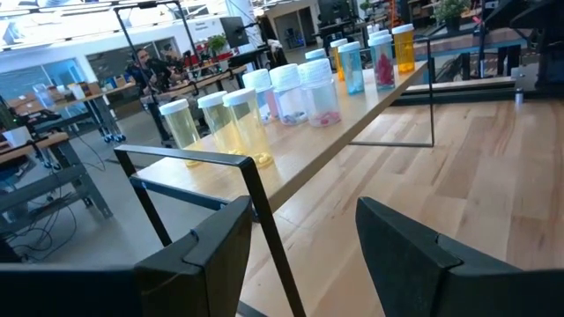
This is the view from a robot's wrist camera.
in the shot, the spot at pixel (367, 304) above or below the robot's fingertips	below
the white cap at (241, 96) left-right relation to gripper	left
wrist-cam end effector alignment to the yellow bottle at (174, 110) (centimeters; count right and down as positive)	(-11.4, -0.8)
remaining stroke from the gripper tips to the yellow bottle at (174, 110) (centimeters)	17.4
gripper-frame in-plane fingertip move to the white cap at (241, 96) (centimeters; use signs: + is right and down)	(-4.4, -2.6)
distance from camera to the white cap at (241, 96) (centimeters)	22.7
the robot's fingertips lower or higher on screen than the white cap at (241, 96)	lower
